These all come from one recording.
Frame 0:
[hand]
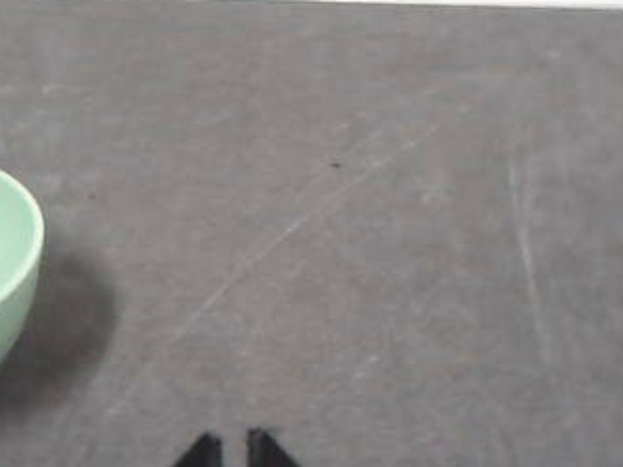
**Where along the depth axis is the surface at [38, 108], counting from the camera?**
around 49.4 cm

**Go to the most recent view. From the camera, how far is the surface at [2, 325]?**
around 25.7 cm

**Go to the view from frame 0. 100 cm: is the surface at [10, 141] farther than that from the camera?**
no

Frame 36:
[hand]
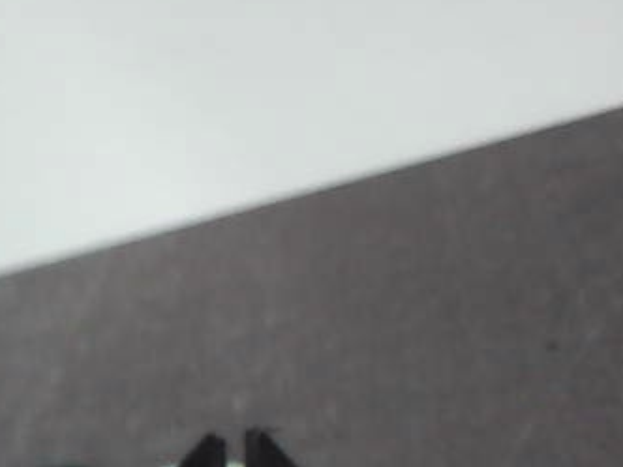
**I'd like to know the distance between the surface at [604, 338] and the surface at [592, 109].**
around 30.6 cm

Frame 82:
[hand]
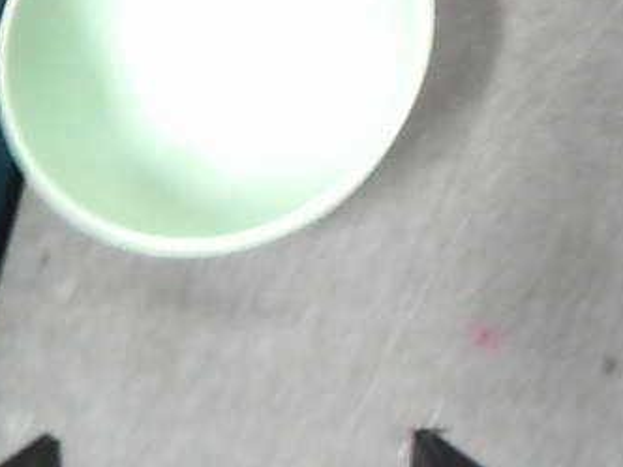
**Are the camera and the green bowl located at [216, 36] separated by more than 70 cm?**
no

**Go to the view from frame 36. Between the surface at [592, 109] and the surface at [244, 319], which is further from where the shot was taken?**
the surface at [592, 109]

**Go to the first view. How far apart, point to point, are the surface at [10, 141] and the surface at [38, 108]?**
around 4.5 cm

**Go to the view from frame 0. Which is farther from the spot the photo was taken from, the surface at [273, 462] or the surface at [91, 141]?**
the surface at [91, 141]

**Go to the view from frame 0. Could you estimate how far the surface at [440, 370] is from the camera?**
around 32.5 cm

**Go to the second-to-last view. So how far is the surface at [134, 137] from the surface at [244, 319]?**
around 23.0 cm

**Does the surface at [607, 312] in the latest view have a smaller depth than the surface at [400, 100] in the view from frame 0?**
yes

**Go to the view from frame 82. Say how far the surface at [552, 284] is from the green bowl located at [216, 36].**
around 15.1 cm

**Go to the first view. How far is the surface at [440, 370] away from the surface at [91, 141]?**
around 24.2 cm

